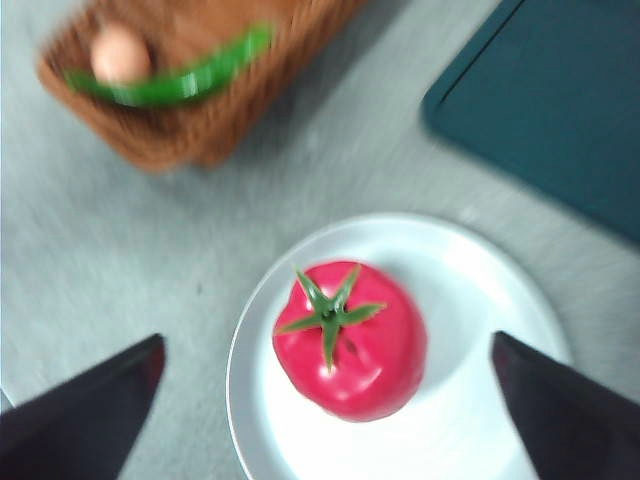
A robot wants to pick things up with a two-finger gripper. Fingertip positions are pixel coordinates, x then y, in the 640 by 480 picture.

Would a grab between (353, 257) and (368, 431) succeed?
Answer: Yes

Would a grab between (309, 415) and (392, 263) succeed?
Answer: Yes

